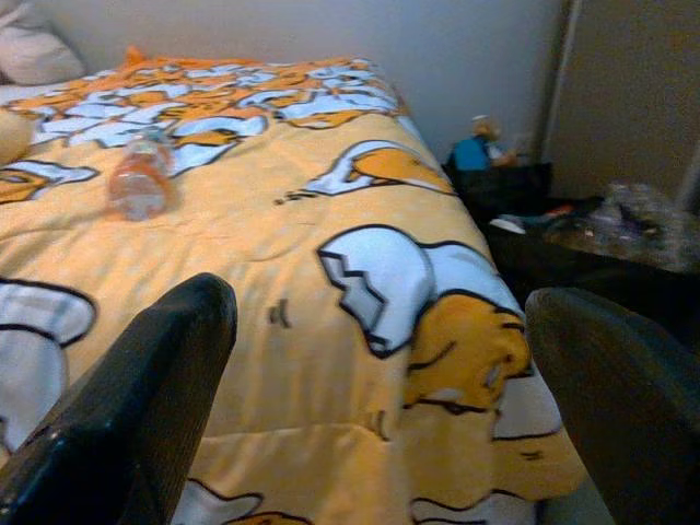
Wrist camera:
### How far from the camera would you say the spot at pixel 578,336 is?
It's about 8.3 cm away.

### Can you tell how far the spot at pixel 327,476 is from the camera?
Around 41.4 cm.

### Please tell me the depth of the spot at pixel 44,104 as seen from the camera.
Around 90.2 cm.

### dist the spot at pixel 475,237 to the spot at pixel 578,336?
roughly 37.5 cm

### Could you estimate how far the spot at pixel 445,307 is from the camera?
Its depth is about 37.7 cm.

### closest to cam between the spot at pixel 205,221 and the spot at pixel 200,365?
The spot at pixel 200,365 is the nearer one.

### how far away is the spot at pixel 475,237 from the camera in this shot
I'd estimate 44.6 cm.

